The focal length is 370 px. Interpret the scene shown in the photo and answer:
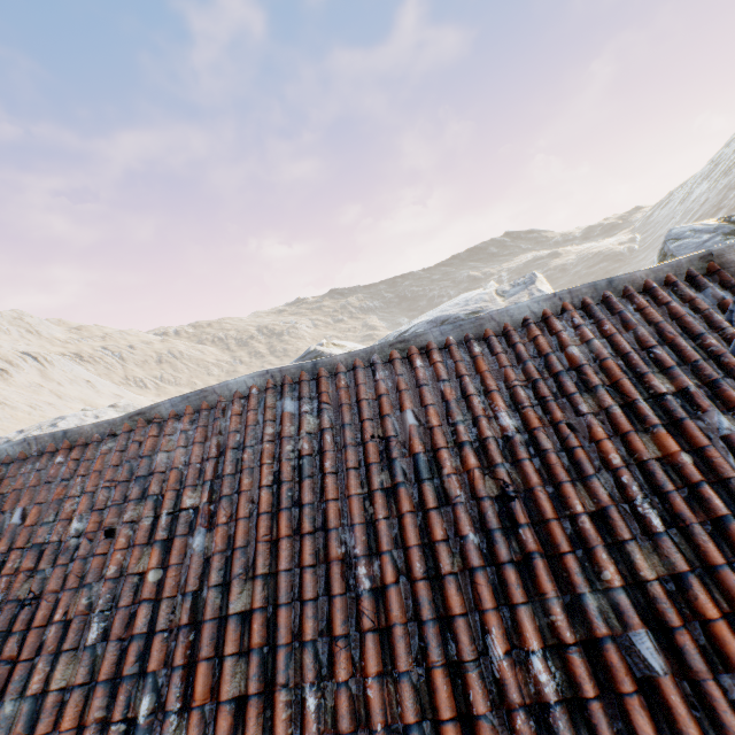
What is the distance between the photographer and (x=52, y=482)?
3.75 meters

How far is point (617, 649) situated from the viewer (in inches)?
77.4

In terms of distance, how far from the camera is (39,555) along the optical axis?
328 centimetres

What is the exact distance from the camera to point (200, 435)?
361 centimetres

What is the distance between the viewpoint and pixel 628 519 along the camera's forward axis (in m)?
2.34

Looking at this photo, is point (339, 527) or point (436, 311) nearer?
point (339, 527)

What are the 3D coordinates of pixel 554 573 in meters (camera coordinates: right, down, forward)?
(1.15, 1.27, 2.26)

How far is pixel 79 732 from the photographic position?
237 centimetres

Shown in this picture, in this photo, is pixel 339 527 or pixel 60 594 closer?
pixel 339 527

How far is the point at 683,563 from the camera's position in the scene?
209cm

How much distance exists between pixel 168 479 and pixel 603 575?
350 centimetres

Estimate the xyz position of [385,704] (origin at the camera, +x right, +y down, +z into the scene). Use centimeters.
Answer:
(10, 189, 206)

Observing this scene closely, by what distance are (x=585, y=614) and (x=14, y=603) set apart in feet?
14.0

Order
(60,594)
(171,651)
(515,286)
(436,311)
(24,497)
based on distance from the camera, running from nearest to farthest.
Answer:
(171,651) < (60,594) < (24,497) < (515,286) < (436,311)

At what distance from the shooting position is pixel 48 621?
2881mm

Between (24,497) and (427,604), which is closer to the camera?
(427,604)

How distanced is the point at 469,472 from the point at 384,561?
0.87 m

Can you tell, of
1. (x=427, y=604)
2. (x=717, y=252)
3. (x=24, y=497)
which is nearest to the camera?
(x=427, y=604)

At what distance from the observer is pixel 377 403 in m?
3.36

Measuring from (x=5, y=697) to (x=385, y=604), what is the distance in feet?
9.07

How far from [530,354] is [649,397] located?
0.92 metres

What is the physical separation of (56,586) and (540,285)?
21399 mm

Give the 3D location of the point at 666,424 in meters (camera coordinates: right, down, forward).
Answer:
(2.14, 0.41, 2.62)
